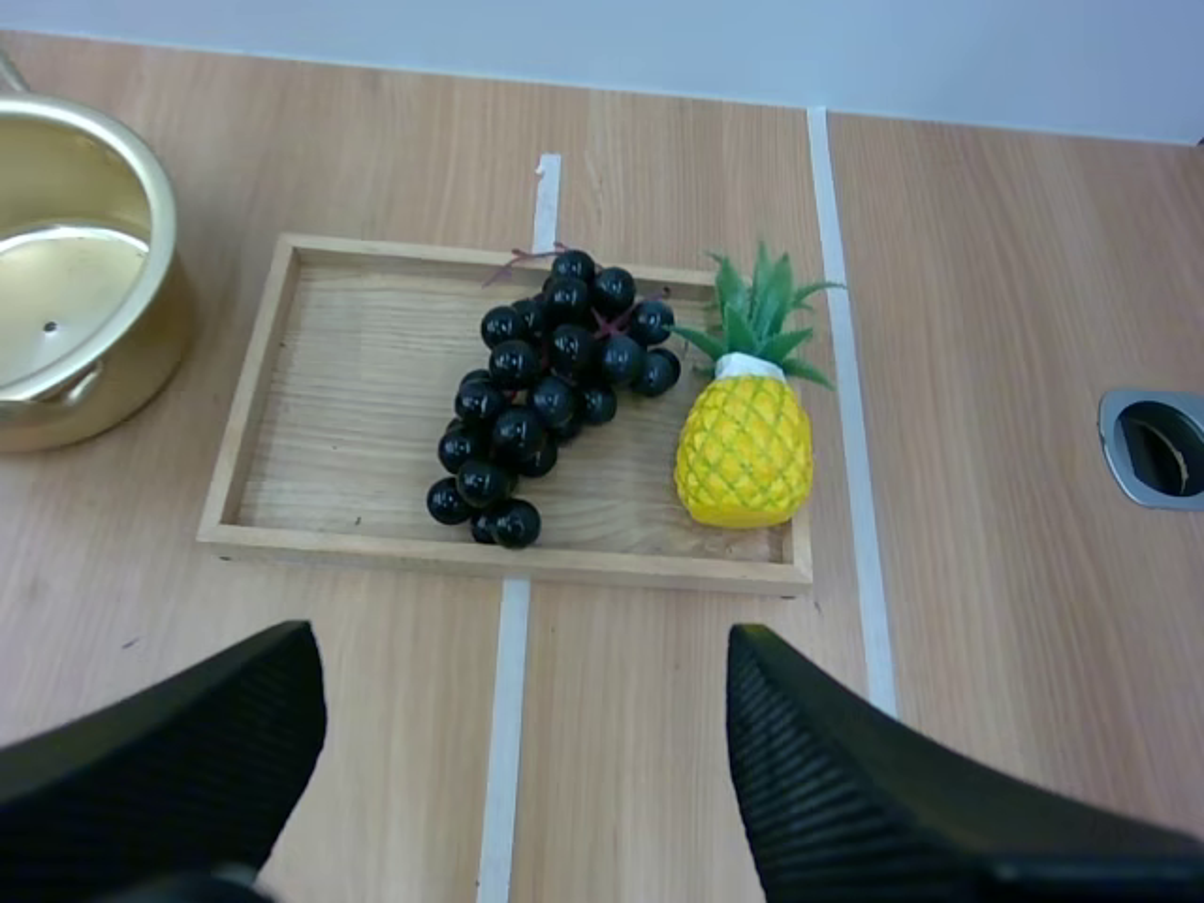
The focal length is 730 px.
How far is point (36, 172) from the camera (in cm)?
34.4
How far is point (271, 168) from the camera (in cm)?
40.4
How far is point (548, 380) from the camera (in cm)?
30.0
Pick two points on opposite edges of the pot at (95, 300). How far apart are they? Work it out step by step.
Physical size: about 14.0 cm
Edges: (95, 111), (95, 433)
Size in pixels = 433 - 111 = 322 px
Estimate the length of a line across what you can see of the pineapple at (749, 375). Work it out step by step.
Physical size: about 12.9 cm
Edges: (733, 528), (764, 247)
Size in pixels = sqrt((764 - 733)^2 + (528 - 247)^2) = 283 px
